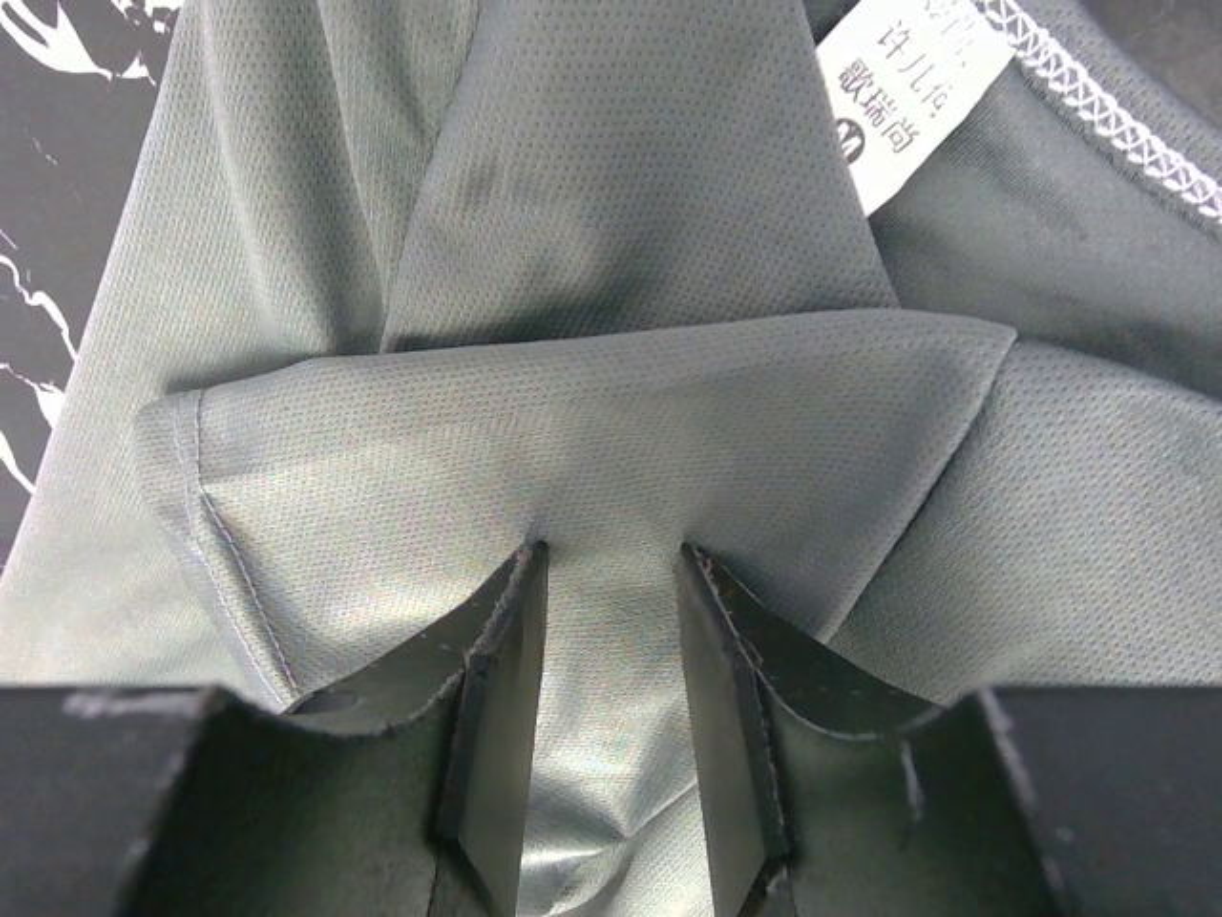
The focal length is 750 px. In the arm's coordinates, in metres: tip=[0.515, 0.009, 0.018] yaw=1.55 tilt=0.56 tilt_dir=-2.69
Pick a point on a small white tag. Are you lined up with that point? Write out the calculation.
Small white tag: at (909, 65)
Going straight down, the gripper lands at: (609, 564)
Offset right in the picture ≈ 0.046 m
Offset up in the picture ≈ 0.087 m
Picture right, in the arm's axes = (cos(yaw), sin(yaw)) = (cos(1.55), sin(1.55)) = (0.021, 1.000)
Picture up, in the arm's axes = (-sin(yaw), cos(yaw)) = (-1.000, 0.021)
Move = offset right × picture right + offset up × picture up = 0.046 × (0.021, 1.000) + 0.087 × (-1.000, 0.021) = (-0.086, 0.048) m
Goal = tip + move = (0.515, 0.009) + (-0.086, 0.048) = (0.429, 0.057) m
Length of the move = √((-0.086)² + 0.048²) = 0.098 m
Lined up (within 0.02 m)? 0.098 ≥ 0.02, so no
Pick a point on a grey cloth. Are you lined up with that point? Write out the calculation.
Grey cloth: at (443, 186)
Going straight down, the gripper lands at: (609, 564)
Offset right in the picture ≈ -0.027 m
Offset up in the picture ≈ 0.071 m
Picture right, in the arm's axes = (cos(yaw), sin(yaw)) = (cos(1.55), sin(1.55)) = (0.021, 1.000)
Picture up, in the arm's axes = (-sin(yaw), cos(yaw)) = (-1.000, 0.021)
Move = offset right × picture right + offset up × picture up = -0.027 × (0.021, 1.000) + 0.071 × (-1.000, 0.021) = (-0.072, -0.026) m
Goal = tip + move = (0.515, 0.009) + (-0.072, -0.026) = (0.443, -0.017) m
Length of the move = √((-0.072)² + (-0.026)²) = 0.077 m
Lined up (within 0.02 m)? 0.077 ≥ 0.02, so no
